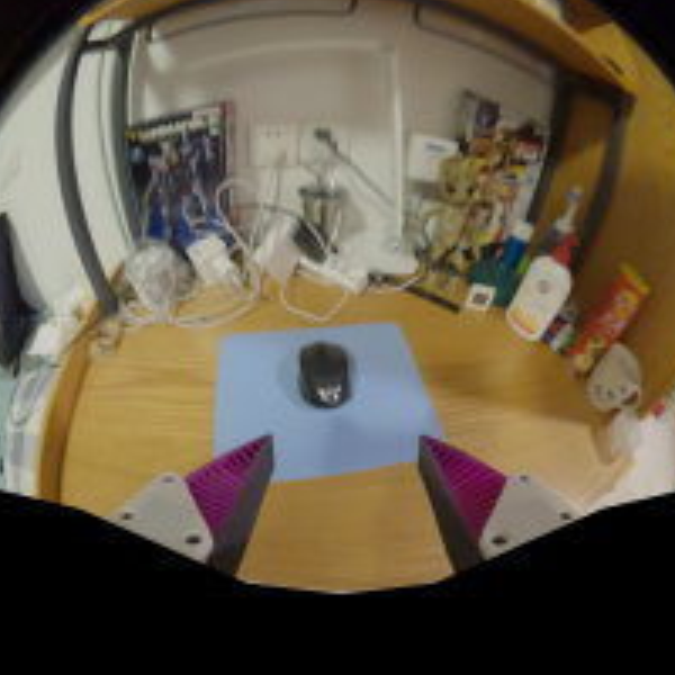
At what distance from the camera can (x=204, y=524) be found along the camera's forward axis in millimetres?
73

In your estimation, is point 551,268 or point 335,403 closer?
point 335,403

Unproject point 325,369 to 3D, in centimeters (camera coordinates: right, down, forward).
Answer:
(-1.4, 3.7, 33.8)

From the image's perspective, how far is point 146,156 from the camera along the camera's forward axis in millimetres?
345

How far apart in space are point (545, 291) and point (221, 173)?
1.837ft

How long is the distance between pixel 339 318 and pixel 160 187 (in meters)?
0.395

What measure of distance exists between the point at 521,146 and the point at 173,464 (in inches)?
29.69

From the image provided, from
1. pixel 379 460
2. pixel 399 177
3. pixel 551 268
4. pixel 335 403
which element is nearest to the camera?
pixel 379 460

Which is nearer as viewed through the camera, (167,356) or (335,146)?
(167,356)

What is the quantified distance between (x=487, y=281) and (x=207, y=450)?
0.528 metres

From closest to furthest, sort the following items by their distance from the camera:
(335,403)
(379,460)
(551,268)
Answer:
1. (379,460)
2. (335,403)
3. (551,268)

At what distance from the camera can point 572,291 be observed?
0.482 m

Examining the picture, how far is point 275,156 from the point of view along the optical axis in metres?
0.459

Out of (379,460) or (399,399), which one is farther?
(399,399)

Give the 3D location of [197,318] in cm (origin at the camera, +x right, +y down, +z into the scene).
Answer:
(-22.1, -2.8, 42.9)

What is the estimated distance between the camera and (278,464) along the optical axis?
0.297 meters

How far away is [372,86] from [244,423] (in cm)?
57.0

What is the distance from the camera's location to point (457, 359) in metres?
0.411

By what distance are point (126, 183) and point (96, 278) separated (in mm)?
206

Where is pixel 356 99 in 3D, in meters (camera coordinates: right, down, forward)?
(0.031, -0.418, 0.393)

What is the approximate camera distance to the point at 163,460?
280 mm

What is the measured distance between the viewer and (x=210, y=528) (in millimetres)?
74

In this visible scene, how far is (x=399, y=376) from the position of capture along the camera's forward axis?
385mm
